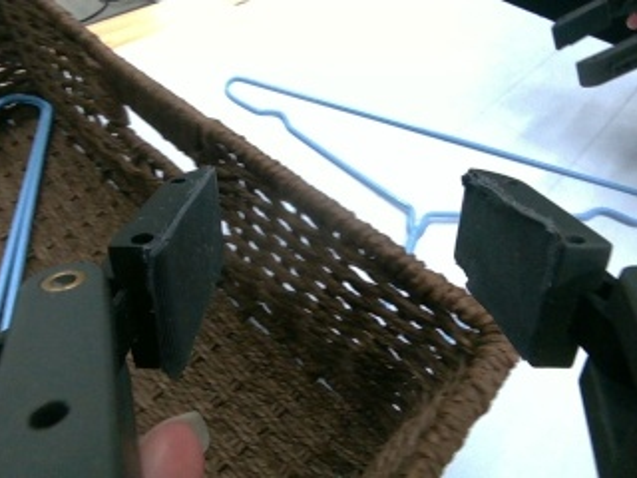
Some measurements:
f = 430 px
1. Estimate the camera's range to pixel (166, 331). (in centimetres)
About 8.3 centimetres
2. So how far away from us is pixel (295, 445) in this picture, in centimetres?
About 21.1 centimetres
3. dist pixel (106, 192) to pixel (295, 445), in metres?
About 0.210 metres
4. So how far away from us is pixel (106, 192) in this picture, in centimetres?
About 29.8 centimetres
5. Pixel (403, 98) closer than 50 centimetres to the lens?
Yes
